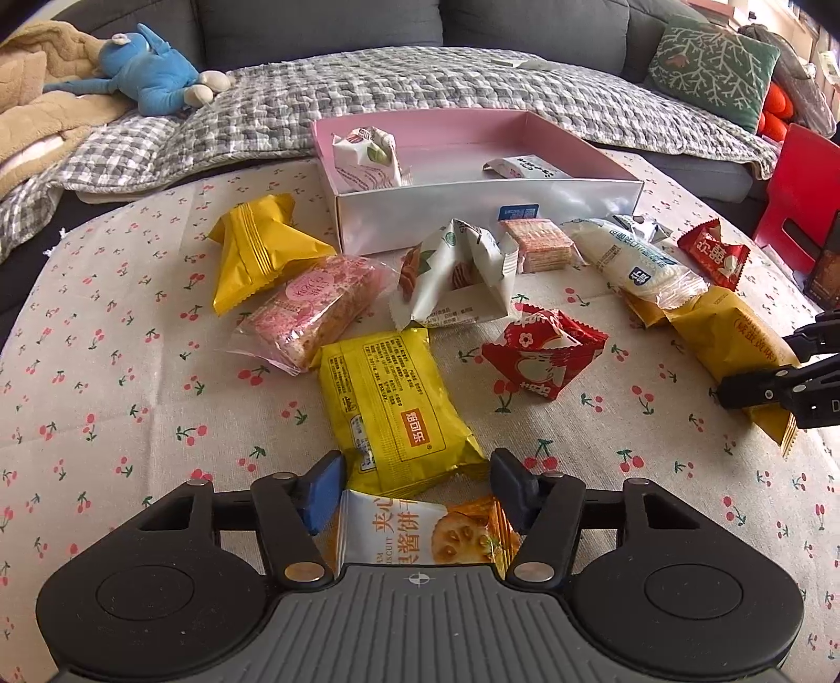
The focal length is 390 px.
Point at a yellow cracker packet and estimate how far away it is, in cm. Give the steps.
Position in the image: (400, 435)
Opposite edges: (334, 431), (448, 399)
Apparent size = sqrt((448 - 334)^2 + (431 - 399)^2) = 118 px
Real size: about 4.9 cm
Depth = focal length * real size / apparent size = 390 * 4.9 / 118 = 16.2 cm
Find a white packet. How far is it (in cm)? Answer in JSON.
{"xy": [628, 261], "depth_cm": 21.7}
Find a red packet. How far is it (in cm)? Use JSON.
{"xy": [541, 352], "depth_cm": 15.9}
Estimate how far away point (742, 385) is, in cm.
16.1
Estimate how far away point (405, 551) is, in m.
0.121
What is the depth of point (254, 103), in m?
0.364
